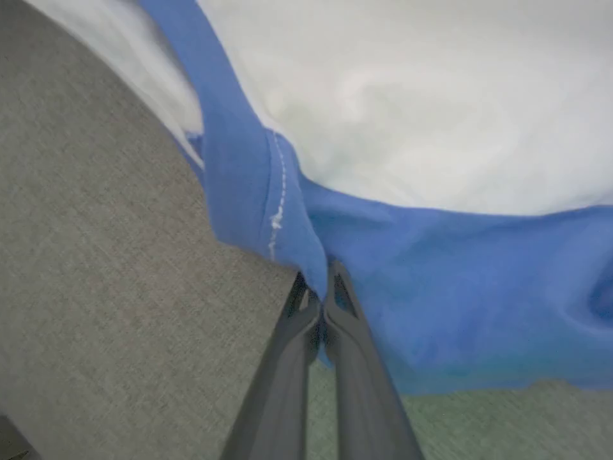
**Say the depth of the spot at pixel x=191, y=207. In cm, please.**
approximately 12.6 cm

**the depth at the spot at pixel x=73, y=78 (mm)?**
approximately 129 mm

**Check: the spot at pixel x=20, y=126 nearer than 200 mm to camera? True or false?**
true

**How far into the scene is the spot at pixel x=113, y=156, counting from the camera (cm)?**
approximately 12.7 cm

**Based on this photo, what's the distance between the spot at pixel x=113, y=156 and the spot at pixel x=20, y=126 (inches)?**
approximately 1.6 in

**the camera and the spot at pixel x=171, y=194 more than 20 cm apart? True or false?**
false

